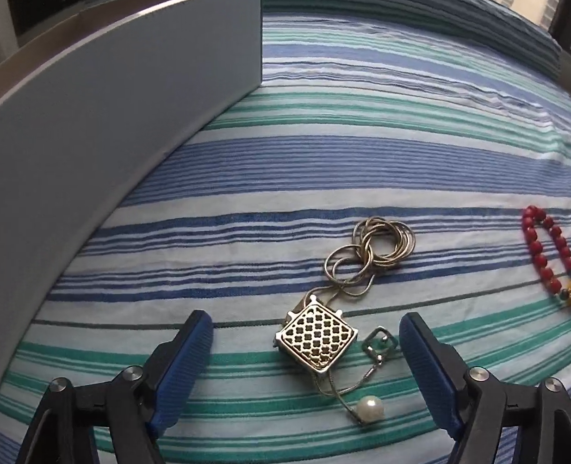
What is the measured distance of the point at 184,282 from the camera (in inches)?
5.00

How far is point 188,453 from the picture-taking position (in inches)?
3.33

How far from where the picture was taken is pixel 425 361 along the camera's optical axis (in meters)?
0.079

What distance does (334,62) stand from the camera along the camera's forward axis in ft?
0.876

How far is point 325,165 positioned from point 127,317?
0.140m

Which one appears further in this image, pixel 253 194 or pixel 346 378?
pixel 253 194

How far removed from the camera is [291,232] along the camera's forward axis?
0.475 feet

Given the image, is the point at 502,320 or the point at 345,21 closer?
the point at 502,320

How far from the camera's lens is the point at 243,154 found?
0.581ft

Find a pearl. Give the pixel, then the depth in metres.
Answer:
[369, 410], 0.091 metres

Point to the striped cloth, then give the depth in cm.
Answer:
(400, 164), 17.6 cm

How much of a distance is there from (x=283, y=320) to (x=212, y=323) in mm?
31

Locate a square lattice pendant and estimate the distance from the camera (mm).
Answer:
[315,340], 102 mm

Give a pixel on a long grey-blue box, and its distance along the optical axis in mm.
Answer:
(76, 128), 104 mm

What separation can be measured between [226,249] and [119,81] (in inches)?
4.13

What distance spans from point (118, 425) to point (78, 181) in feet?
0.394

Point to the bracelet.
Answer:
[549, 252]

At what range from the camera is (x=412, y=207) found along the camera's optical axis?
0.155 metres

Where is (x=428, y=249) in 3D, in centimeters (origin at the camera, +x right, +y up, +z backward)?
(7.7, -0.9, -14.0)

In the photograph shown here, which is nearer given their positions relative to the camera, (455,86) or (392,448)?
(392,448)

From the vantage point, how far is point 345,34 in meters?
0.334

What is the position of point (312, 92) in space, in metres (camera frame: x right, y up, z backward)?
(0.021, 0.121, -0.225)
